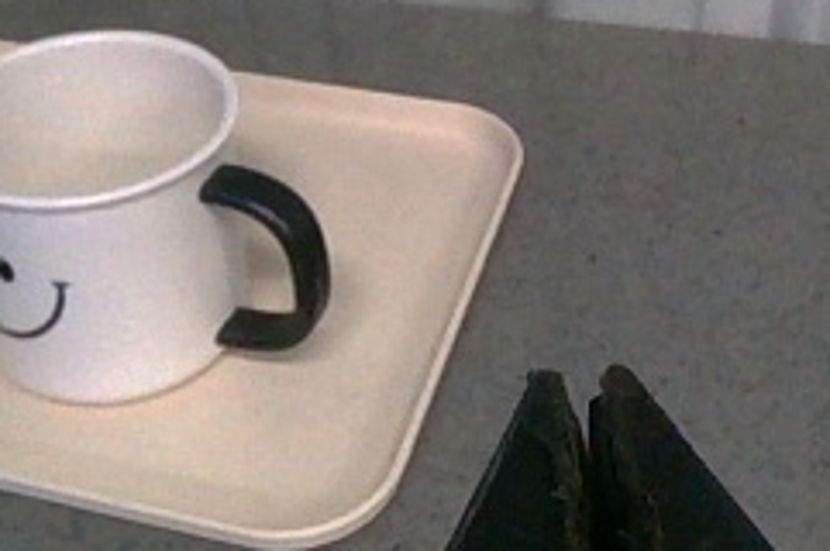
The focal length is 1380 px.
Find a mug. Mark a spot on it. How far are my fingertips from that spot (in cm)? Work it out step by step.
Where the fingertips would meet: pixel (580, 410), depth ≈ 10.0 cm
Mug: pixel (70, 153), depth ≈ 44.9 cm
Forward = object depth − fingertip depth = 44.9 − 10.0 = 34.9 cm
Right of the fingertips ≈ -14.0 cm
Down from the fingertips ≈ -0.6 cm
Straight-line distance = √(forward² + right² + down²) = √(34.9² + (-14.0)² + (-0.6)²) = 37.6 cm
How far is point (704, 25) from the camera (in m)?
0.622
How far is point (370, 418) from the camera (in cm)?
42.3
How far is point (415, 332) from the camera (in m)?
0.457
